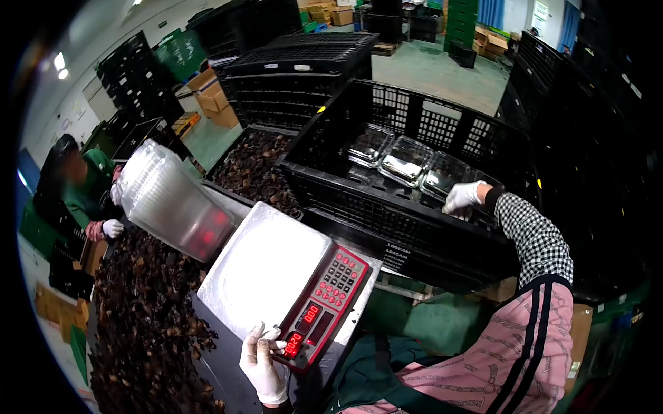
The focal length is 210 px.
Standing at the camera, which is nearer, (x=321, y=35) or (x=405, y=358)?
(x=405, y=358)

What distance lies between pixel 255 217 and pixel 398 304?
1.01m

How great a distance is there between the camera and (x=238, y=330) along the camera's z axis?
0.34m

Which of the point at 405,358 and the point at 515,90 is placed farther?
the point at 515,90

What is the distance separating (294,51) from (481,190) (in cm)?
76.9

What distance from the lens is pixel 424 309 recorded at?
106.6 centimetres

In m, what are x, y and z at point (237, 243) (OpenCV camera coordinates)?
(-0.227, 0.092, 0.436)

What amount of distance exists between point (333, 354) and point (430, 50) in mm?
4209

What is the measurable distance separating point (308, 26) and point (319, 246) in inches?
183.63

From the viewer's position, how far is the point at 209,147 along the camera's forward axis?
1.94 metres

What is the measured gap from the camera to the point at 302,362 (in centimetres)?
35.0

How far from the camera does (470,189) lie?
15.53 inches

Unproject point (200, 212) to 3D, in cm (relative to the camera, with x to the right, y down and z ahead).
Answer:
(-35.2, 2.3, 46.1)

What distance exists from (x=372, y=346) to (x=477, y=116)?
665 mm

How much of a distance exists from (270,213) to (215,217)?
0.19 m

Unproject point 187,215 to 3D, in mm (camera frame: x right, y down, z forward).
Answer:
(-363, 30, 415)

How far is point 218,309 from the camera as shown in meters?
0.37

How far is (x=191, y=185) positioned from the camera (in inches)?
15.83

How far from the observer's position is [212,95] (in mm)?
1722

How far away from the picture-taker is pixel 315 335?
1.255ft
